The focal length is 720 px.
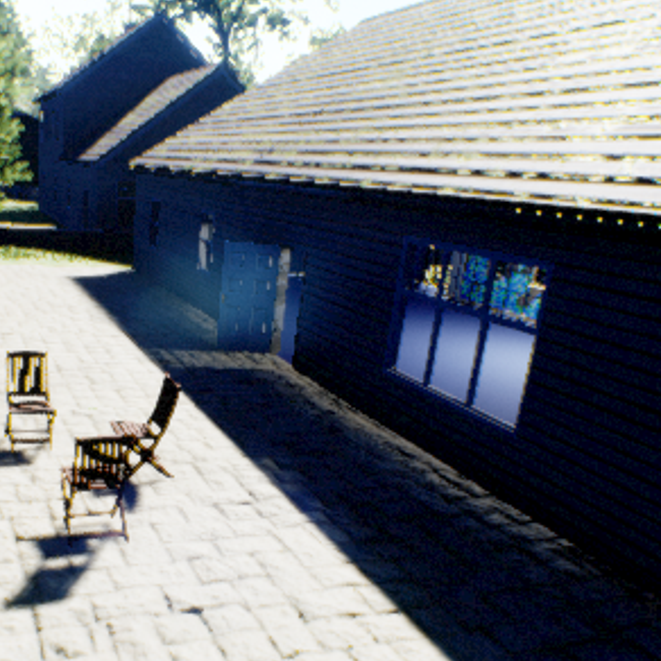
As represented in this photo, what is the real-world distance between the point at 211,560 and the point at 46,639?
73.7 inches

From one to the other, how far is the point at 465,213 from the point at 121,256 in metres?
21.0

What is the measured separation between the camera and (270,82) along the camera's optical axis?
2228 centimetres

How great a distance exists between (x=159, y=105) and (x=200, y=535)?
1129 inches

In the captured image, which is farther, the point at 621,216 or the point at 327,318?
the point at 327,318

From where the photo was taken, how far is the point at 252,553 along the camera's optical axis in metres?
6.87

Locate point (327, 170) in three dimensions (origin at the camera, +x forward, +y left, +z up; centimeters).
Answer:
(1303, 17, 269)

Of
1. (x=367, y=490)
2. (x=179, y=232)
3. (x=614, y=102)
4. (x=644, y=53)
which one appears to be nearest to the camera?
(x=367, y=490)

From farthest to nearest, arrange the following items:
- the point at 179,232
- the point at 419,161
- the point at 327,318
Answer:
1. the point at 179,232
2. the point at 327,318
3. the point at 419,161

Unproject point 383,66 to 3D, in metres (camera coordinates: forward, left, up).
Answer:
(16.67, -0.97, 5.56)

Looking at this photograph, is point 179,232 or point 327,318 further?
point 179,232

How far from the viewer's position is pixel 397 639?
587cm

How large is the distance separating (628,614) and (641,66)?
6591mm

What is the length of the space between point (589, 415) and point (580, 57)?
18.5 ft

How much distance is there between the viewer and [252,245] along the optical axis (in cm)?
1456

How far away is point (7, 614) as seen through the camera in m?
5.27

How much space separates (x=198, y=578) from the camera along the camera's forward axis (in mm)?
6269

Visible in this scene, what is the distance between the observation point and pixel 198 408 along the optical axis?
36.1 feet

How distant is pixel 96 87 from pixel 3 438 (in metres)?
34.5

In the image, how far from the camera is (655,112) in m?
8.83

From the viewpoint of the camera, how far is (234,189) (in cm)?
1682

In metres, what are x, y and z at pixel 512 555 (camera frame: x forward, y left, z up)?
(7.69, -1.83, -2.36)

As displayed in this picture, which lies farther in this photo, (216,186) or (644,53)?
(216,186)
